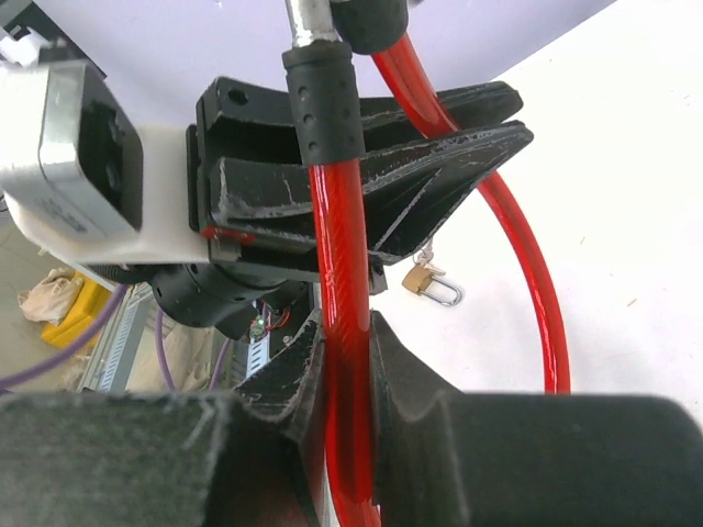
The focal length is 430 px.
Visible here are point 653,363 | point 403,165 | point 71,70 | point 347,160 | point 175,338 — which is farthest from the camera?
point 175,338

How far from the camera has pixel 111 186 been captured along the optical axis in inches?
5.17

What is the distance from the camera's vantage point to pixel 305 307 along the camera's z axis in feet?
1.886

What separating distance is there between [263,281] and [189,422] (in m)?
0.183

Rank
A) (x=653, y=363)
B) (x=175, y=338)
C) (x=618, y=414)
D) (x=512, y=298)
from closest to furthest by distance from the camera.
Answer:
1. (x=618, y=414)
2. (x=653, y=363)
3. (x=512, y=298)
4. (x=175, y=338)

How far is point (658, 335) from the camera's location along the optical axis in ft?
1.064

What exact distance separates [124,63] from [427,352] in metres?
0.636

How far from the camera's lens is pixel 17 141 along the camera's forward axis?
0.113 meters

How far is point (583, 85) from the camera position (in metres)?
0.544

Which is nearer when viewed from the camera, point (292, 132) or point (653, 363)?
point (292, 132)

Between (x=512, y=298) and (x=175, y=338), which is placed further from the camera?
(x=175, y=338)

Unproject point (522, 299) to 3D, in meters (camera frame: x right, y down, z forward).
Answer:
(0.162, 0.031, 0.408)

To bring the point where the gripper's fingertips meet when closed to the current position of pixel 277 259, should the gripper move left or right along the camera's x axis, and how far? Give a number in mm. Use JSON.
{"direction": "left", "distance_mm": 30}

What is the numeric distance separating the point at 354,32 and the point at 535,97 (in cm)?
56.0

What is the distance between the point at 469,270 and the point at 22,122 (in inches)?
16.29

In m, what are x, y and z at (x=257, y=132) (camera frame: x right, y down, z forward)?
(-0.037, -0.052, 0.166)

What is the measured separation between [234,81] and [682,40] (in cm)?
57.8

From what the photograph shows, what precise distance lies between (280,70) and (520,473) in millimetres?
758

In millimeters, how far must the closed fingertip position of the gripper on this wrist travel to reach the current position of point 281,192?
51

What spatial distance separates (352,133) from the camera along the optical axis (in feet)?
0.331

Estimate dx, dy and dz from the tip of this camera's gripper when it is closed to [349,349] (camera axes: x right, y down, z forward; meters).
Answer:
(0.001, 0.004, -0.039)

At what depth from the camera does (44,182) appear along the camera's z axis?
115mm

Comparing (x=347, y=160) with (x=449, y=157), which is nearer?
(x=347, y=160)

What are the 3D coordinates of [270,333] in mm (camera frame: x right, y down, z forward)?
(-114, 92, 591)

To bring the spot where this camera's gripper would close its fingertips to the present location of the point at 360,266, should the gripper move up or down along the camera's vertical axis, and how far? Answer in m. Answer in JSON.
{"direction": "up", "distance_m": 0.018}

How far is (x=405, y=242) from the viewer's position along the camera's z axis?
202mm

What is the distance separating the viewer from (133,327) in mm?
875
